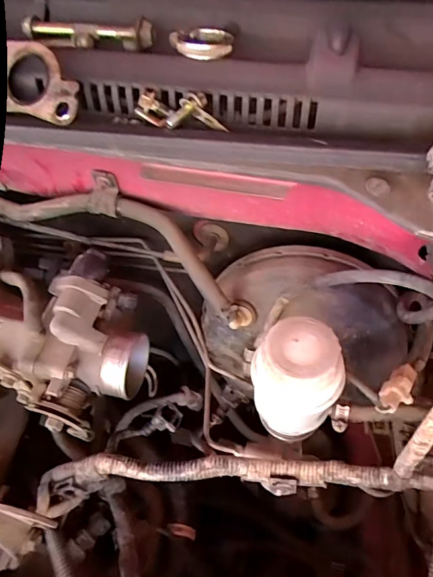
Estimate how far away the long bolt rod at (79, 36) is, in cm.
34.5
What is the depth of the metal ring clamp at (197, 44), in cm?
32.5
